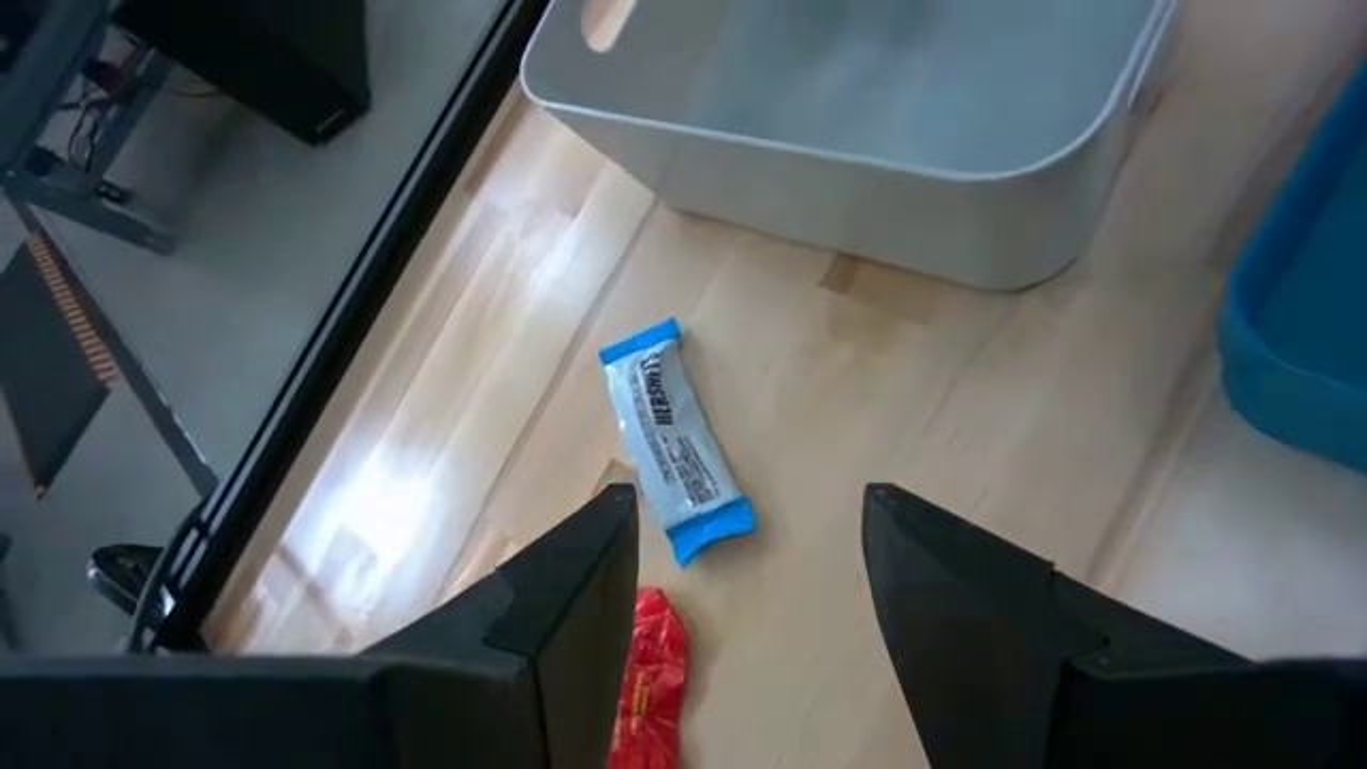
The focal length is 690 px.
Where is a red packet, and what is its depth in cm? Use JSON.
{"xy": [648, 673], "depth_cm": 23.4}
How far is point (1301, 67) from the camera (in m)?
0.205
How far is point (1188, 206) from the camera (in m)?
0.208
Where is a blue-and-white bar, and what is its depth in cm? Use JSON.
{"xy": [678, 445], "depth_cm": 24.8}
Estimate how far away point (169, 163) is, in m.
2.642
